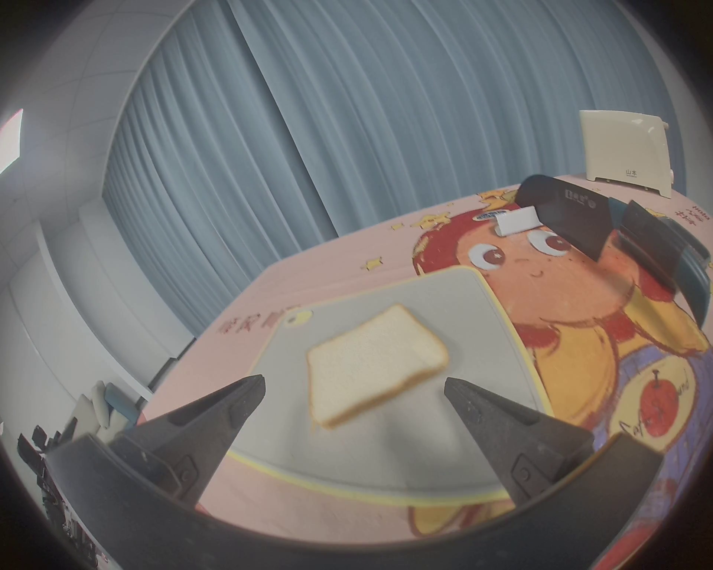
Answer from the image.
How far back from the lens is the spot at <410, 268> in centimetres? Answer in a sentence.
The depth at the spot at <410, 268> is 24.2 cm.

Estimate the distance from the camera to the spot at <508, 359>. Measure in centimetres. Answer in a sentence.
From the lens, the spot at <508, 359> is about 9.7 cm away.

What's the distance to the spot at <479, 136> from the camera position in centimetres? Answer in a sentence.
The camera sees the spot at <479, 136> at a depth of 61.5 cm.

Which of the spot at <271, 343> or the spot at <287, 138> is the shorter distance from the camera? Answer in a sentence.
Measured from the camera, the closer of the spot at <271, 343> and the spot at <287, 138> is the spot at <271, 343>.

How do the spot at <446, 401> and the spot at <484, 149> compare, which is closer to the camera? Answer in a sentence.
In the depth comparison of the spot at <446, 401> and the spot at <484, 149>, the closer one is the spot at <446, 401>.

Checking: how far is the spot at <446, 401> from the spot at <479, 136> in centimetres? Answer in a sentence.
Taking depth into account, the spot at <446, 401> and the spot at <479, 136> are 100.5 cm apart.

Can you measure the spot at <287, 138> to the spot at <508, 359> in centimetres? Answer in a sentence.
A straight line from the spot at <287, 138> to the spot at <508, 359> would be 112.1 cm long.

